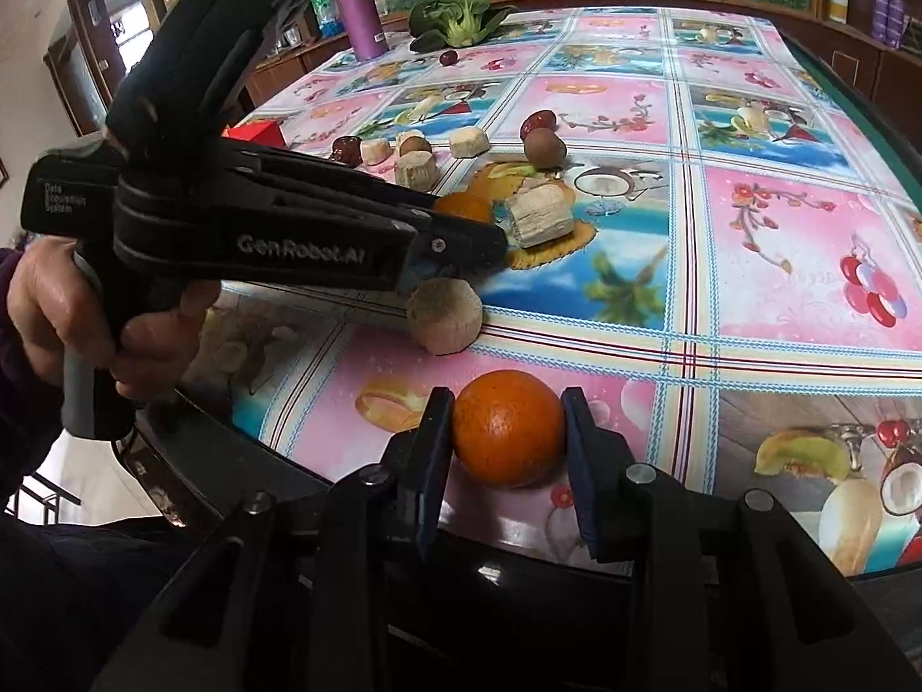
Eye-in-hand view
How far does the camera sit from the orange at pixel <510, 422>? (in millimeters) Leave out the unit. 98
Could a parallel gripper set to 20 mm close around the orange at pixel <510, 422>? no
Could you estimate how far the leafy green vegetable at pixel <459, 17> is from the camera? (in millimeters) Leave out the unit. 460
